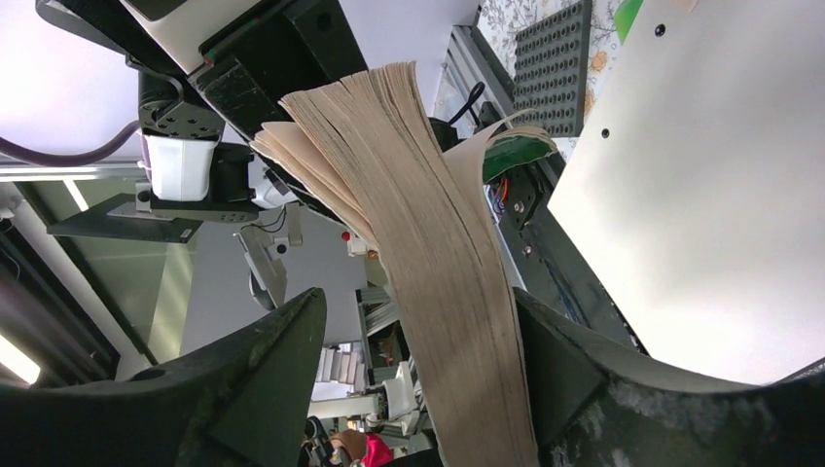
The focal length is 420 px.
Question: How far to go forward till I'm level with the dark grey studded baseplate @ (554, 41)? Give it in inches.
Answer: I'd say 14.2in.

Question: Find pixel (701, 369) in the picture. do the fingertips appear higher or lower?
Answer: The fingertips are higher in the picture.

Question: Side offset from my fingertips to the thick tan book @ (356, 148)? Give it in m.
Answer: My estimate is 0.015m to the left.

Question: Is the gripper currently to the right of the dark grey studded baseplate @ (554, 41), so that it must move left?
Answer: no

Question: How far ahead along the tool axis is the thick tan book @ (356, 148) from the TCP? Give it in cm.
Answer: That'd be 0.6cm.

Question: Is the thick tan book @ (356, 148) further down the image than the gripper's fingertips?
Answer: No.

